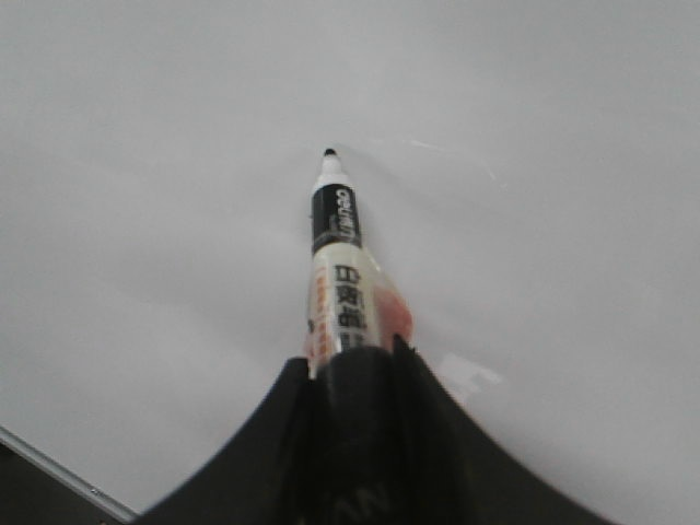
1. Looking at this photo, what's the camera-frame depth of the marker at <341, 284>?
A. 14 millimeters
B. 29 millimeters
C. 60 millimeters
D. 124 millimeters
D.
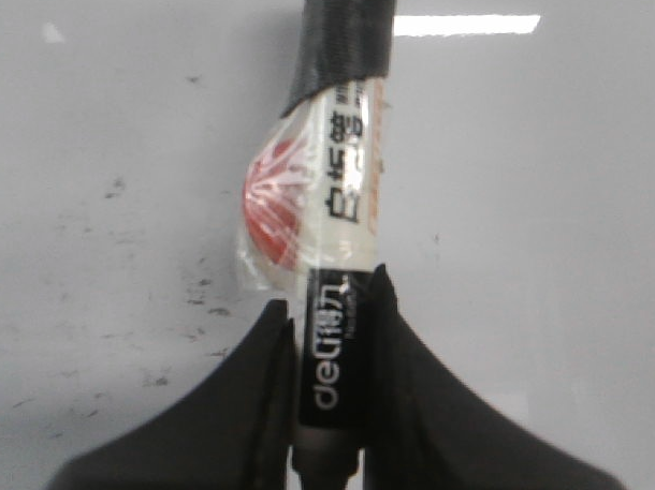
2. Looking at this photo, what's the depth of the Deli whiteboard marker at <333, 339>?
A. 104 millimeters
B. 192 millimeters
A.
